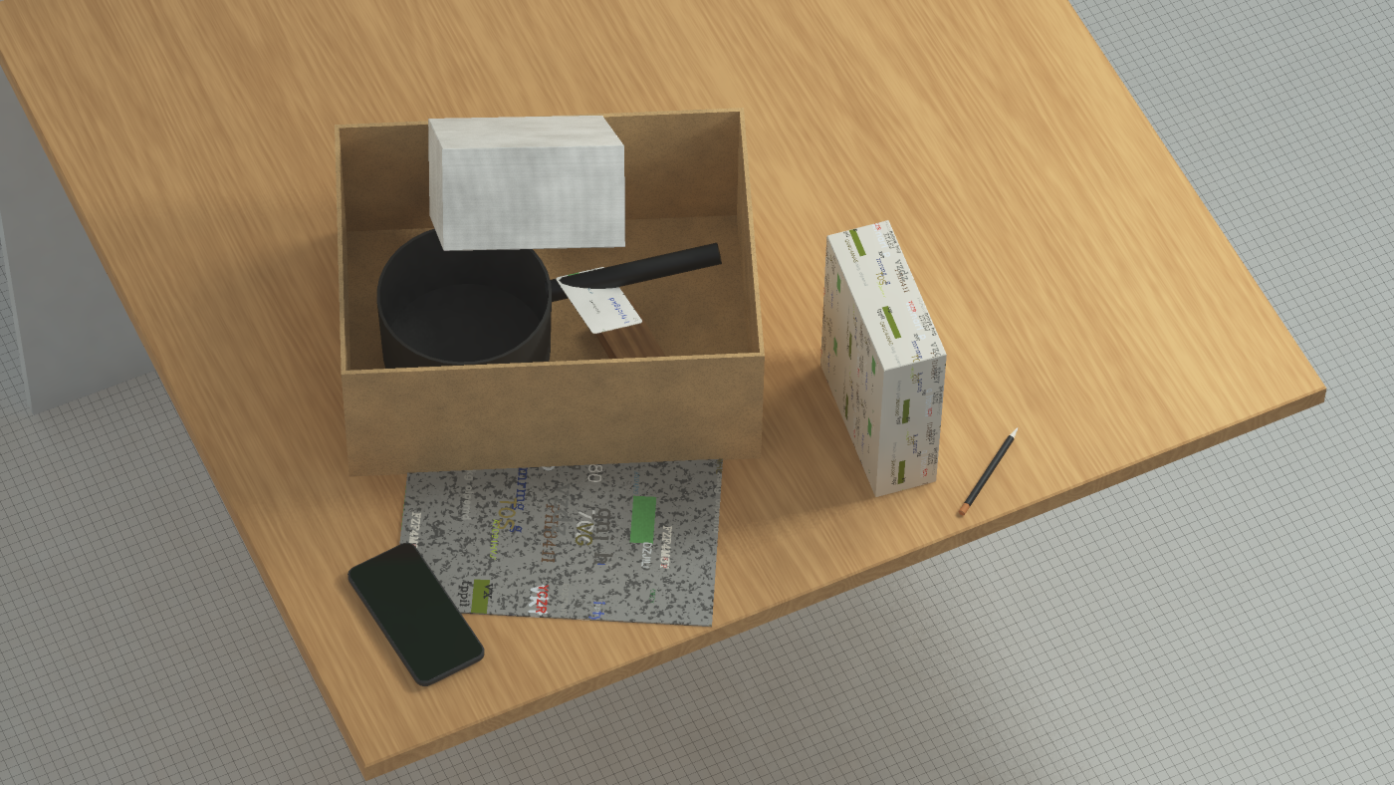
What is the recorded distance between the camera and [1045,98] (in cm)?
536.6

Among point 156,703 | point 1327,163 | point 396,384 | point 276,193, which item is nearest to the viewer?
point 396,384

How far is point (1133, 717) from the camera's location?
18.974 feet

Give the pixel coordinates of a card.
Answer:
(601, 307)

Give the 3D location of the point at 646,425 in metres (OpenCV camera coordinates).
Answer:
(-0.048, 0.032, 5.046)

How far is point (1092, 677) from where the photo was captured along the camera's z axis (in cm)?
581.3

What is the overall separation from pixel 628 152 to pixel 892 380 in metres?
0.422

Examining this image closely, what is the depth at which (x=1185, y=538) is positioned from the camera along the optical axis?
5.922m

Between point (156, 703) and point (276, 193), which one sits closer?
point (276, 193)

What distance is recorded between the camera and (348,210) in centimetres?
522.6

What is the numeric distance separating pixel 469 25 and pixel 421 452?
0.563 m

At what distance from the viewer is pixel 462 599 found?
5.002 metres

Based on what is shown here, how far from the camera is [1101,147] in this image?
5.329m

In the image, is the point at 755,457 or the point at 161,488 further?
the point at 161,488

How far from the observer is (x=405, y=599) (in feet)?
16.375

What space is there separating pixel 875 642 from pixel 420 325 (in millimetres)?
877

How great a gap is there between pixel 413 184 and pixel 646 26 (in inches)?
14.14

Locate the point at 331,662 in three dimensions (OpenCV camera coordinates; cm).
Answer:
(-34.6, 25.5, 496.1)
